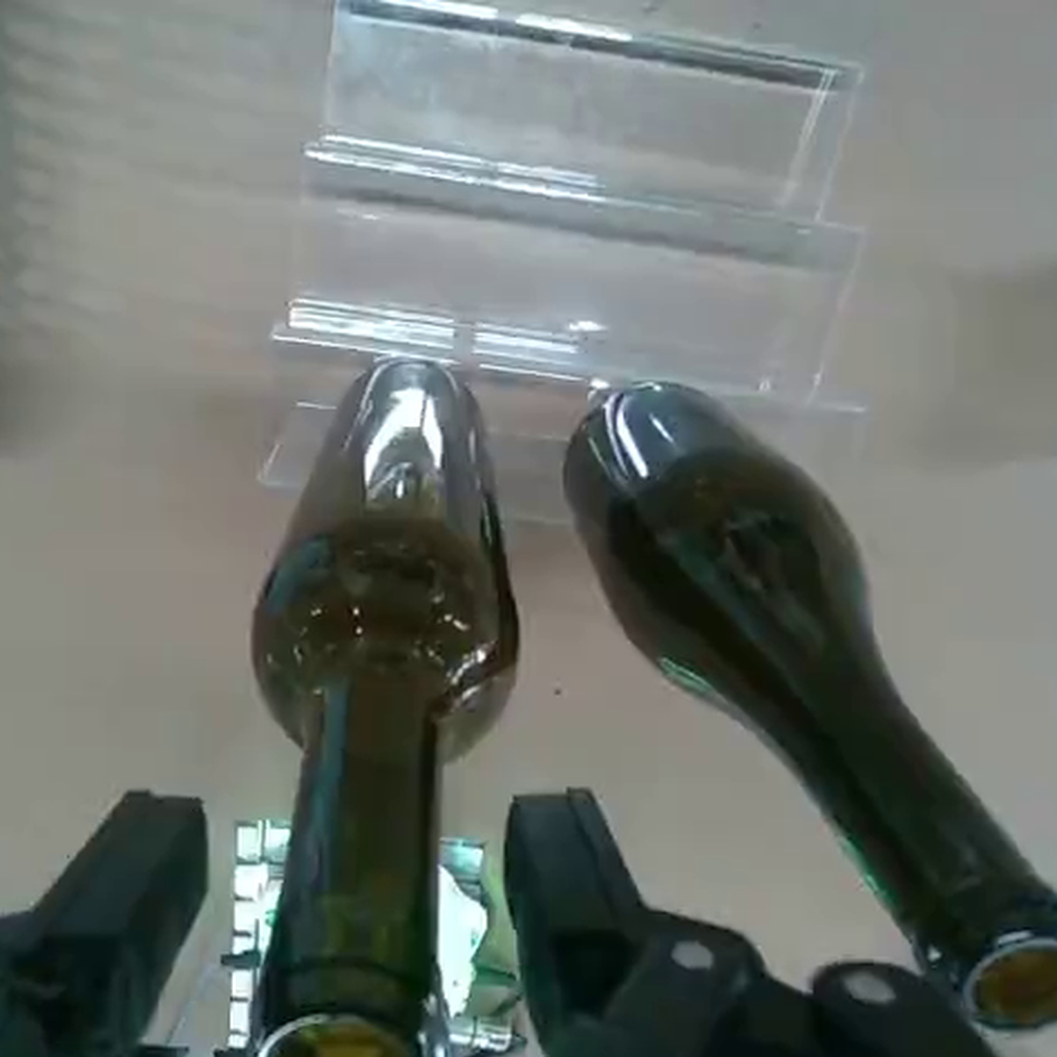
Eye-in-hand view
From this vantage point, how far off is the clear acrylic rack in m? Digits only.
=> 0.517
